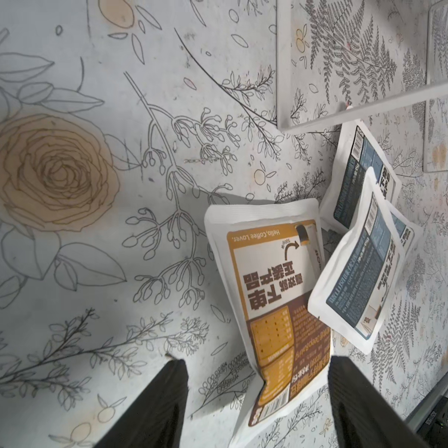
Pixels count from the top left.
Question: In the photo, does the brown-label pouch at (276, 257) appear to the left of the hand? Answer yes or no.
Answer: No

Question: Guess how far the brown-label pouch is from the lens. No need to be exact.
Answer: The brown-label pouch has a depth from the camera of 14 centimeters.

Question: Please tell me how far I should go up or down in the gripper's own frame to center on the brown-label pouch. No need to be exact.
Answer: In the wrist camera image, the vertical offset of the brown-label pouch from the gripper's pointing line is 1 centimeter up.

